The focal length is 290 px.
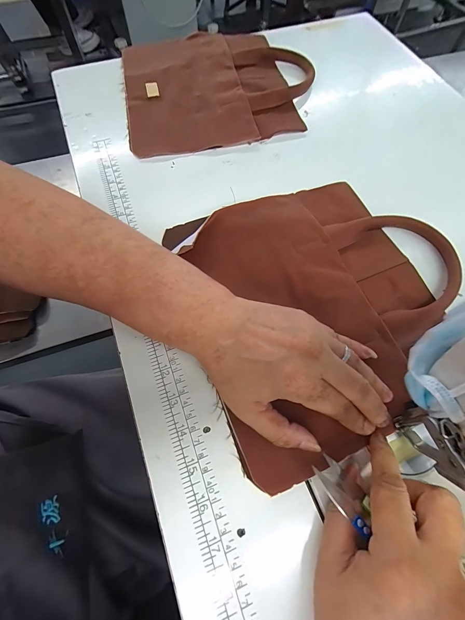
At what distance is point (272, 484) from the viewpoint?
0.685 ft

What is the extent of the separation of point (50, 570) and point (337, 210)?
390 millimetres

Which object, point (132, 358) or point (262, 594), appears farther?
point (132, 358)

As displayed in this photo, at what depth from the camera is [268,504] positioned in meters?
0.204

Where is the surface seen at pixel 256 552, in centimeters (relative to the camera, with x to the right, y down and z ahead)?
(1.6, 16.3, 19.4)

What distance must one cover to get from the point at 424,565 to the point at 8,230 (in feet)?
1.032

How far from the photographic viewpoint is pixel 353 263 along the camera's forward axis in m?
0.284

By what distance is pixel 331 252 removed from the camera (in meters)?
0.286

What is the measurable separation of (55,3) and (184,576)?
6.765 ft

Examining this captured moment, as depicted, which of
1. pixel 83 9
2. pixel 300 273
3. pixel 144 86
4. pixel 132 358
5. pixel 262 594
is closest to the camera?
pixel 262 594

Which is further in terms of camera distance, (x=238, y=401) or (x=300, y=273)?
(x=300, y=273)

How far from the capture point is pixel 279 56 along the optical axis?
43.4 cm

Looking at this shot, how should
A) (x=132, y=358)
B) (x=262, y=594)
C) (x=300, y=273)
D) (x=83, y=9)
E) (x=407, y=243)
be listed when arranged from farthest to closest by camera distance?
1. (x=83, y=9)
2. (x=407, y=243)
3. (x=300, y=273)
4. (x=132, y=358)
5. (x=262, y=594)

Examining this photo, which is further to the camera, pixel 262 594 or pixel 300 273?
pixel 300 273

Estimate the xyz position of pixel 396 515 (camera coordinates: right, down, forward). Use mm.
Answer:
(93, 117, 163)

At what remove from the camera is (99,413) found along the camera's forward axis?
31.8 cm

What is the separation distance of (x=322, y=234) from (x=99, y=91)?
455mm

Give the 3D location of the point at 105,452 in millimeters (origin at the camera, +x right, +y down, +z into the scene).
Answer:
(-128, 144, 291)

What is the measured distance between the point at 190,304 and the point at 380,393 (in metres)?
0.161

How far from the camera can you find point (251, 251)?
0.293 metres

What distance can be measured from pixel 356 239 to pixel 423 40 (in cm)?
230.7

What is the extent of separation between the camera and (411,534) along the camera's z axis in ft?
0.514

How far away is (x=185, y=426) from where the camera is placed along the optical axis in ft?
0.740
